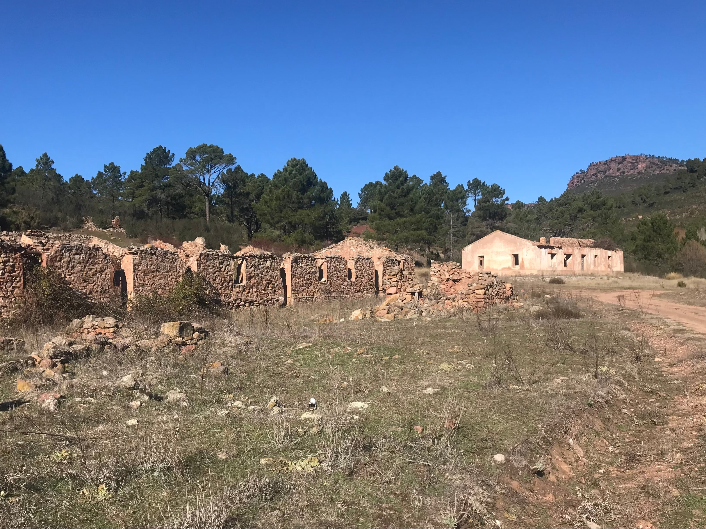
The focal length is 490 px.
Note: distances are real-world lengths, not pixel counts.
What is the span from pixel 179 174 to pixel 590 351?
141ft

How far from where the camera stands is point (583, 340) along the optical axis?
33.8 ft

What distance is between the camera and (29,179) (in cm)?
5212

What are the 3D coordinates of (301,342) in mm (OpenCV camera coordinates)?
(-1008, 1527, 9525)

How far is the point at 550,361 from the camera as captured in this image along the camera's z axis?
842cm

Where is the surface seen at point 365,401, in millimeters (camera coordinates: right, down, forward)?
(154, 1693, 6076)

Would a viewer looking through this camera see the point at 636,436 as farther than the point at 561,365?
No

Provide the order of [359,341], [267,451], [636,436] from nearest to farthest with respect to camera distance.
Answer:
[267,451], [636,436], [359,341]

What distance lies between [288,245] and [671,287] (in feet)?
81.0

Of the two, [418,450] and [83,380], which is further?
[83,380]

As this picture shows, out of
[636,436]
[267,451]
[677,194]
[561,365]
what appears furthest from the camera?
[677,194]

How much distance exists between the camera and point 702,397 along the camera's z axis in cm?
678

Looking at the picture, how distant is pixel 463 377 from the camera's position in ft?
23.8

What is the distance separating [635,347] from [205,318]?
10153 millimetres

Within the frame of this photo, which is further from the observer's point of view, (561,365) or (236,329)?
(236,329)

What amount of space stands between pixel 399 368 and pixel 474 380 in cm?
124

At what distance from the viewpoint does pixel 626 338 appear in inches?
430

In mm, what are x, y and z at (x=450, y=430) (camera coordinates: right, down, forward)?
(985, 1688, 5014)

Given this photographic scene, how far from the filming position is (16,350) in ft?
25.4

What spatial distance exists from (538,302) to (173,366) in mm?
14213

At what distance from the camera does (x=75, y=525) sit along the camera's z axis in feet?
10.3

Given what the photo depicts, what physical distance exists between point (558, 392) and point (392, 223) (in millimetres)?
35581

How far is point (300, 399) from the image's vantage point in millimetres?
6095
